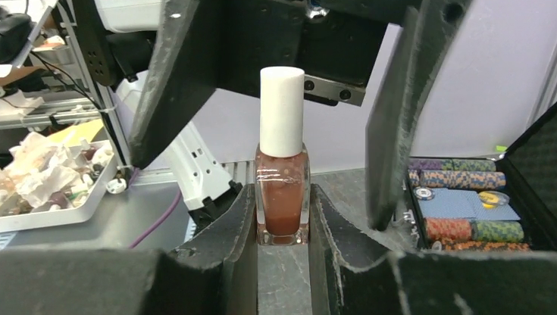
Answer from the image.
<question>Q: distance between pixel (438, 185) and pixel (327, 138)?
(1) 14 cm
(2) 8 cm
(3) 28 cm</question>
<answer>3</answer>
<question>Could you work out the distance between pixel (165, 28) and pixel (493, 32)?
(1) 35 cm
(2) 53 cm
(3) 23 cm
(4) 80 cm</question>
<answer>4</answer>
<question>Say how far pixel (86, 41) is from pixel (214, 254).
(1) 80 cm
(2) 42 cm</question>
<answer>2</answer>
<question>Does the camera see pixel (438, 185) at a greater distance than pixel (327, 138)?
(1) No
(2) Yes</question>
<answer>1</answer>
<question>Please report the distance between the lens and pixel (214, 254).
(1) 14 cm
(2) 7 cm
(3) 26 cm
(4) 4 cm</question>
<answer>2</answer>
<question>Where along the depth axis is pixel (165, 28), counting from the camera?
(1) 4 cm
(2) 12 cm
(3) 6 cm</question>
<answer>2</answer>
